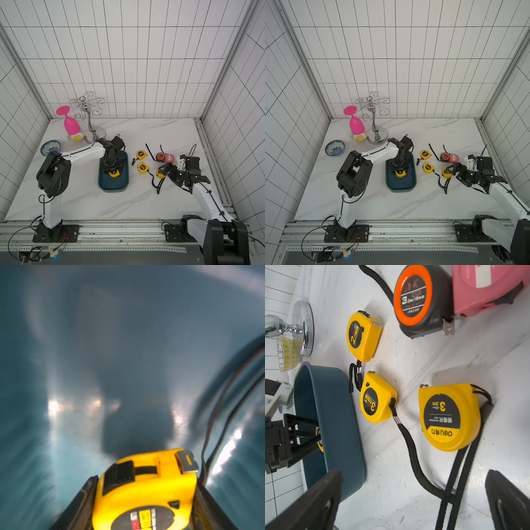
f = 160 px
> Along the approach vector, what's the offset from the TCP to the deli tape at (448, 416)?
46 millimeters
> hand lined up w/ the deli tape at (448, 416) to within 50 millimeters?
yes
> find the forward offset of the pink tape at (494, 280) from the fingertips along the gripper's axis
64 millimeters
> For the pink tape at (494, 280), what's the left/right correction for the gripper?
right 54 millimeters
